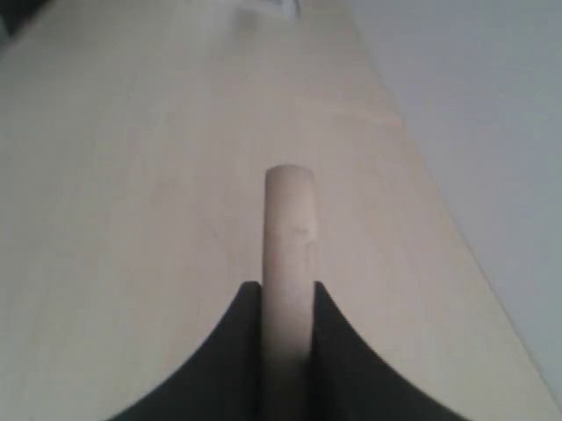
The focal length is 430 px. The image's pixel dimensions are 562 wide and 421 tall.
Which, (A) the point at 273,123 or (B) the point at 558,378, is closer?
(B) the point at 558,378

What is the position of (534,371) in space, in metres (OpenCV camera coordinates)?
(0.264, 0.185, 0.453)

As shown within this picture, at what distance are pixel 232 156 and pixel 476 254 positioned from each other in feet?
1.161

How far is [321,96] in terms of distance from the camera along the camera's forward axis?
32.14 inches

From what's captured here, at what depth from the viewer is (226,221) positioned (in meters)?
0.516

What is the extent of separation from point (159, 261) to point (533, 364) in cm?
40.6

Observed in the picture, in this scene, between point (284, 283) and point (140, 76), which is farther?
point (140, 76)

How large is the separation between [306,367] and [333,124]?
0.684m

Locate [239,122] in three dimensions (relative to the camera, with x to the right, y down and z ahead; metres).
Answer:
(-0.064, -0.113, 0.681)

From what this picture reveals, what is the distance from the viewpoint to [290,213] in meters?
0.090

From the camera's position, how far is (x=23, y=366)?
34.6cm

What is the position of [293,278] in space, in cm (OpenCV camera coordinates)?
(0.3, 1.7, 8.8)

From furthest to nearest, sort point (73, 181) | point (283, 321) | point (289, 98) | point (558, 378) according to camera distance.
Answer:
point (289, 98)
point (73, 181)
point (558, 378)
point (283, 321)

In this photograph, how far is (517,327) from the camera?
48.9 cm

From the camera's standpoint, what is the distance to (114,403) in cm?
34.0

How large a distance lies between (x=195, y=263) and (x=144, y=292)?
60mm

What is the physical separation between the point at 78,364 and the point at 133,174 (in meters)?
0.244

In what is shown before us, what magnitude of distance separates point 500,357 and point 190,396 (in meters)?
0.483

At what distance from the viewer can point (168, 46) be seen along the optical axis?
81.4cm

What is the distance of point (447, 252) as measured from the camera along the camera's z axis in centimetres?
56.8

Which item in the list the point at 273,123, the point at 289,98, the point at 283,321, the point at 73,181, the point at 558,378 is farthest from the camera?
the point at 289,98

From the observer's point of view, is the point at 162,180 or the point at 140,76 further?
the point at 140,76

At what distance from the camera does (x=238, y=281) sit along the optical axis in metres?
0.454
